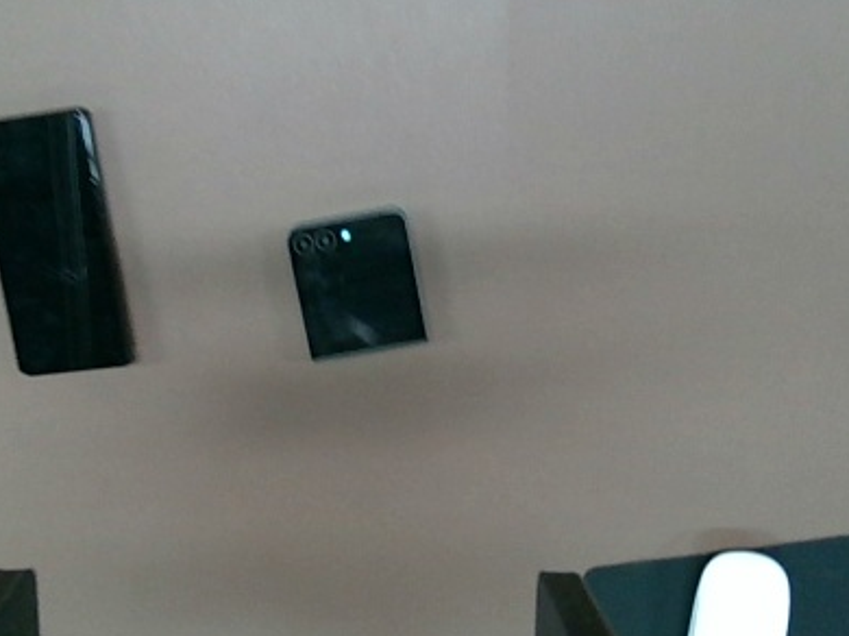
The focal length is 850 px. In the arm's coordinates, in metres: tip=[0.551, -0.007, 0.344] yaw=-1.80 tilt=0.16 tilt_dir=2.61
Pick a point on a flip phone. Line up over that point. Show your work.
Flip phone: pixel (358, 288)
Spot straight below the gripper: (352, 235)
Gap right in the image ≈ 0.002 m
Gap up in the image ≈ -0.032 m
Image right, in the arm's axes = (cos(yaw), sin(yaw)) = (cos(-1.80), sin(-1.80)) = (-0.227, -0.974)
Image up, in the arm's axes = (-sin(yaw), cos(yaw)) = (0.974, -0.227)
Move = gap right × image right + gap up × image up = 0.002 × (-0.227, -0.974) + (-0.032) × (0.974, -0.227) = (-0.032, 0.005) m
Target = tip + move = (0.551, -0.007) + (-0.032, 0.005) = (0.519, -0.002) m
Length of the move = √((-0.032)² + 0.005²) = 0.032 m
Already lined up (within 0.02 m)? 0.032 ≥ 0.02, so no
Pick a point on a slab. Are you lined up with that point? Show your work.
Slab: pixel (55, 242)
Spot straight below the gripper: (352, 235)
Gap right in the image ≈ -0.178 m
Gap up in the image ≈ -0.002 m
Image right, in the arm's axes = (cos(yaw), sin(yaw)) = (cos(-1.80), sin(-1.80)) = (-0.227, -0.974)
Image up, in the arm's axes = (-sin(yaw), cos(yaw)) = (0.974, -0.227)
Move = gap right × image right + gap up × image up = -0.178 × (-0.227, -0.974) + (-0.002) × (0.974, -0.227) = (0.038, 0.174) m
Target = tip + move = (0.551, -0.007) + (0.038, 0.174) = (0.589, 0.167) m
Length of the move = √(0.038² + 0.174²) = 0.178 m
Lined up (within 0.02 m)? 0.178 ≥ 0.02, so no
